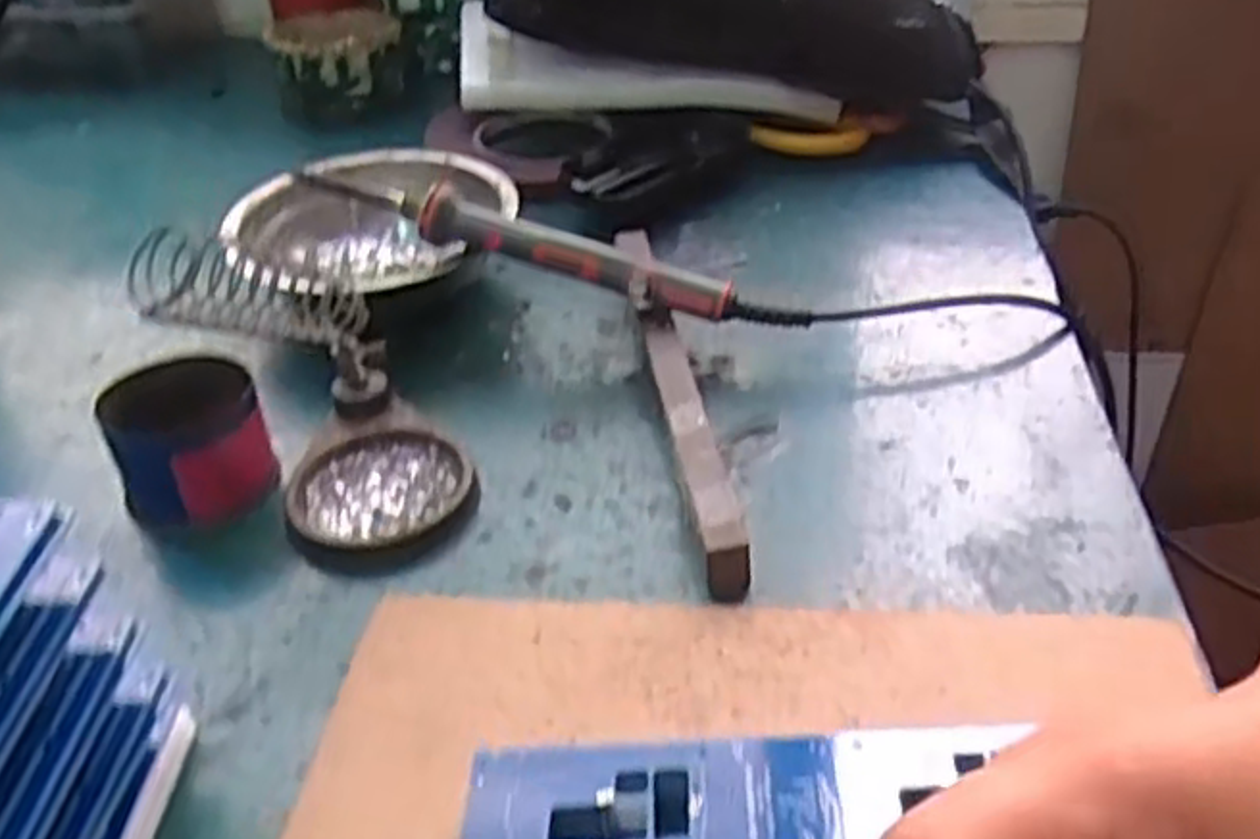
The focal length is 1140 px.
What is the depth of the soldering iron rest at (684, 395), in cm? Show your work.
Opposite edges: (635, 231), (740, 602)
Actual size across the view ≈ 15.8 cm
Apparent size = √((740 - 635)² + (602 - 231)²) = 386 px
Distance = focal length · actual size / apparent size = 1140 · 15.8 / 386 = 46.7 cm
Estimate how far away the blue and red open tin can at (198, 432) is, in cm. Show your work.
Opposite edges: (161, 360), (216, 526)
Actual size across the view ≈ 6.4 cm
Apparent size = √((216 - 161)² + (526 - 360)²) = 175 px
Distance = focal length · actual size / apparent size = 1140 · 6.4 / 175 = 41.7 cm
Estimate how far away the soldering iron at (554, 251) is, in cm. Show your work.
Opposite edges: (313, 172), (774, 324)
Actual size across the view ≈ 21.0 cm
Apparent size = √((774 - 313)² + (324 - 172)²) = 485 px
Distance = focal length · actual size / apparent size = 1140 · 21.0 / 485 = 49.4 cm
